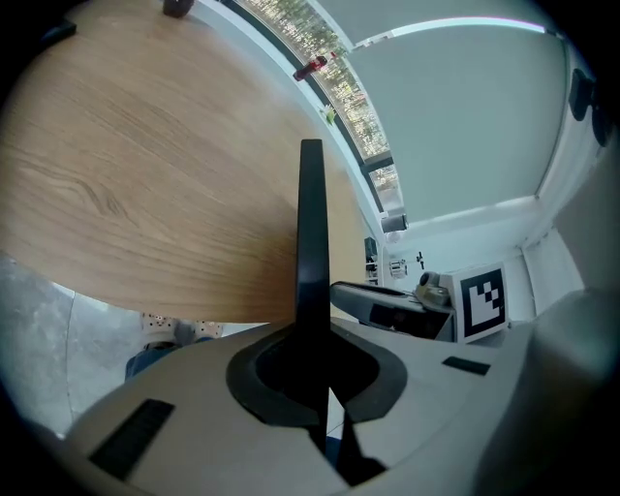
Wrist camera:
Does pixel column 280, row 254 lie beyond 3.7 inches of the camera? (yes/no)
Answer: yes
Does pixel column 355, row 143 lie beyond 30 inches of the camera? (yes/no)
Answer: yes
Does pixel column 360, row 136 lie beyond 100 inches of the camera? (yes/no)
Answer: no
